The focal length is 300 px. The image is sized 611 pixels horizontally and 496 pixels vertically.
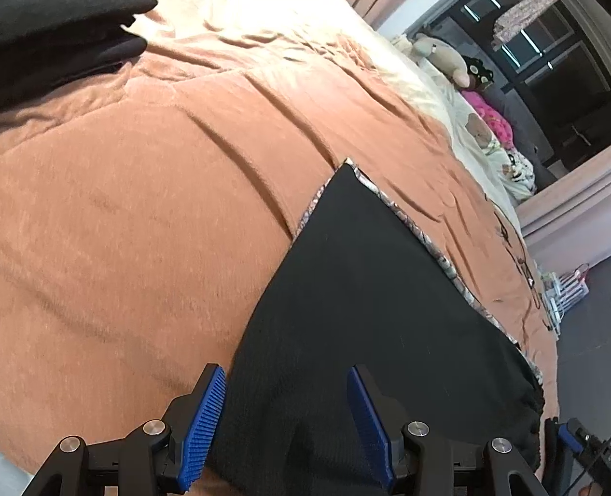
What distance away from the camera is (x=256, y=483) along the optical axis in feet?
0.364

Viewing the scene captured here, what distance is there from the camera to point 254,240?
0.669 feet

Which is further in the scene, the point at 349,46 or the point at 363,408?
the point at 349,46

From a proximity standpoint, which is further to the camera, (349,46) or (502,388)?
(349,46)

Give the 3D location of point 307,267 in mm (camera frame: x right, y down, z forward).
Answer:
(1, 14, 207)

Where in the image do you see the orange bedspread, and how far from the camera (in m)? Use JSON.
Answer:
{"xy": [87, 228], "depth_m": 0.135}

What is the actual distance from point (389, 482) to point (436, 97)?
113.1cm

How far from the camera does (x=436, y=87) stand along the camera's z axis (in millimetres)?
1095

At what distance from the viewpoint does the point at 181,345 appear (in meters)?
0.134

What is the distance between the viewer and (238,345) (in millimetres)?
150

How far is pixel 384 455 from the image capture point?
2.51 inches

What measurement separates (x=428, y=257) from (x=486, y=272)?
281 mm

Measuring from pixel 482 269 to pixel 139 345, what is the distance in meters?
0.566

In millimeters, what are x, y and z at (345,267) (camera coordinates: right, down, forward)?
(31, 15, 230)

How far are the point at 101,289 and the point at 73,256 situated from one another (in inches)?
1.03

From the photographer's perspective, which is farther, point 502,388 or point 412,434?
point 502,388

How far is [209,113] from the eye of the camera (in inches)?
10.04

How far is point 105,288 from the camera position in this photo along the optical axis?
125 millimetres
